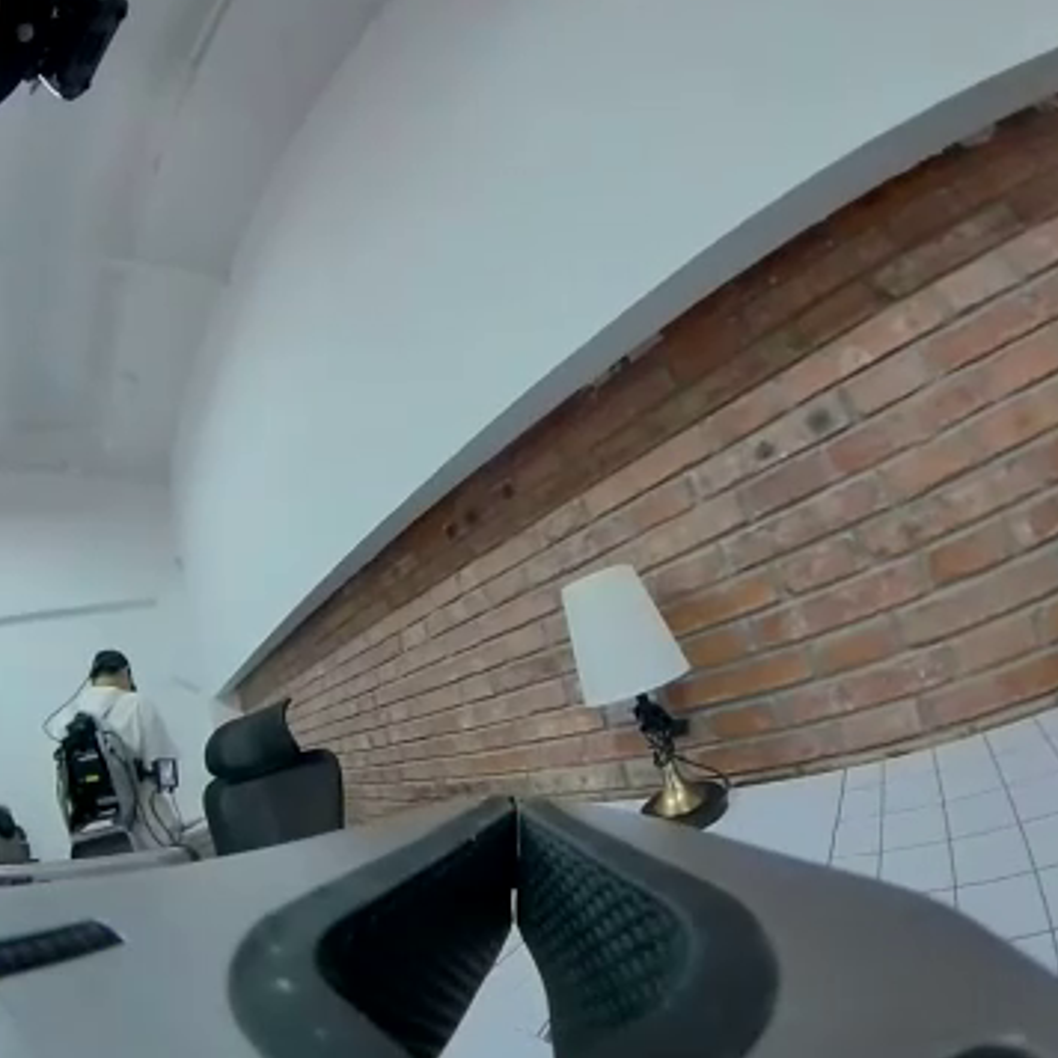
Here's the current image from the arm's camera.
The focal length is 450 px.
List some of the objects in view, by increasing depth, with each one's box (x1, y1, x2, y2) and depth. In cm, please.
white table lamp: [562, 565, 725, 826], 58.4 cm
black office chair: [202, 701, 345, 856], 102.0 cm

